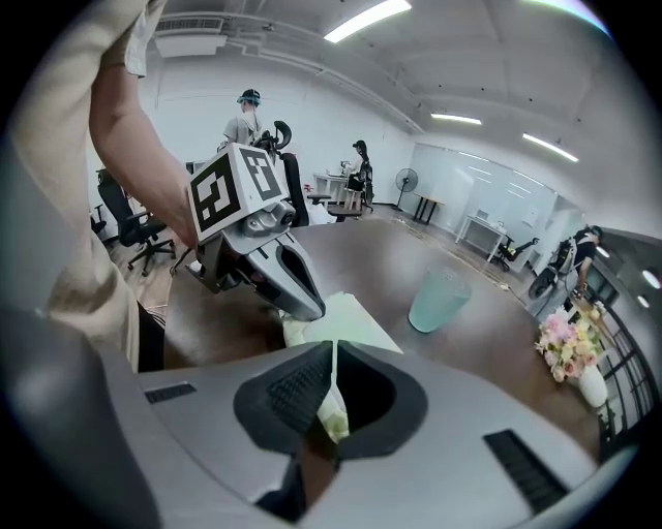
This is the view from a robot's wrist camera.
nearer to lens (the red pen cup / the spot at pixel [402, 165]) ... not in this picture
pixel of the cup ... [440, 298]
